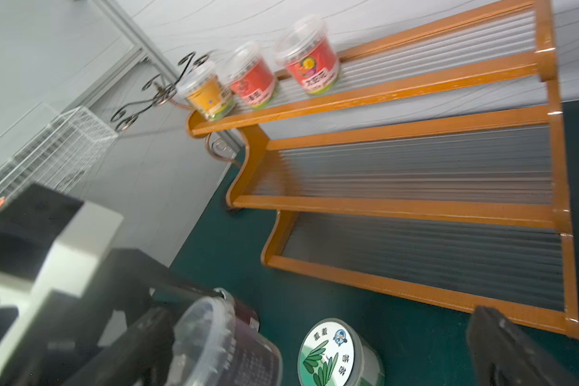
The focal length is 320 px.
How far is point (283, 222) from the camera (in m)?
0.674
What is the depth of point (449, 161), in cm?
40.8
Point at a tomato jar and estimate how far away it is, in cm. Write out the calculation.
Position in the image: (303, 51)
Opposite edges: (289, 30), (337, 79)
Size in pixels = √((337 − 289)² + (79 − 30)²) = 69 px
True size ≈ 7.6 cm
Depth = focal length × true size / size in pixels = 320 × 7.6 / 69 = 35.2 cm
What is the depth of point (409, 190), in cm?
40.7
